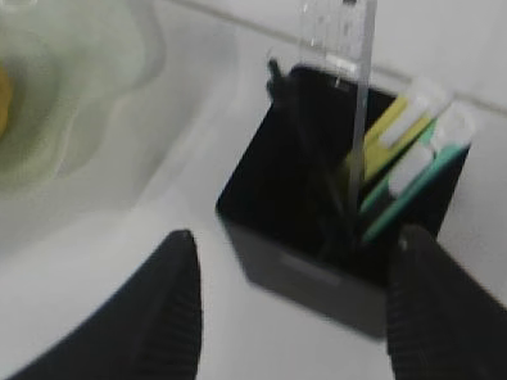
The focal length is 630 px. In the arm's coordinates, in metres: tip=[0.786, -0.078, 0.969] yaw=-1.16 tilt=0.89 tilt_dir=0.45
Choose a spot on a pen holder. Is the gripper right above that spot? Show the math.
Pen holder: at (267, 209)
Where the gripper would land: (305, 355)
Error right in the picture ≈ -0.014 m
Error up in the picture ≈ 0.049 m
Picture right, in the arm's axes = (cos(yaw), sin(yaw)) = (cos(-1.16), sin(-1.16)) = (0.399, -0.917)
Picture up, in the arm's axes = (-sin(yaw), cos(yaw)) = (0.917, 0.399)
Move = error right * picture right + error up * picture up = -0.014 * (0.399, -0.917) + 0.049 * (0.917, 0.399) = (0.039, 0.032) m
Target = tip + move = (0.786, -0.078) + (0.039, 0.032) = (0.825, -0.046) m
Distance to move = sqrt(0.039^2 + 0.032^2) = 0.050 m
Lined up (within 0.02 m)? 0.050 >= 0.02, so no
